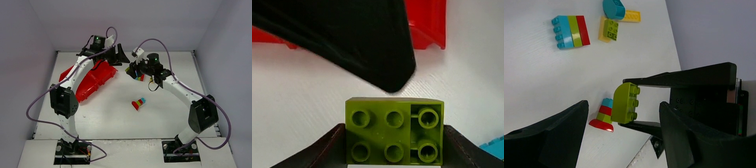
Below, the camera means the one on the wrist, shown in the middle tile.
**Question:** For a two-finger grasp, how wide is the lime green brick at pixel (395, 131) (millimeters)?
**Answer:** 31 mm

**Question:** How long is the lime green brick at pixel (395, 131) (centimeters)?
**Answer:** 4.5 cm

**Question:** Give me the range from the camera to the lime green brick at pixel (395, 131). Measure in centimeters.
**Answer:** 13.0 cm

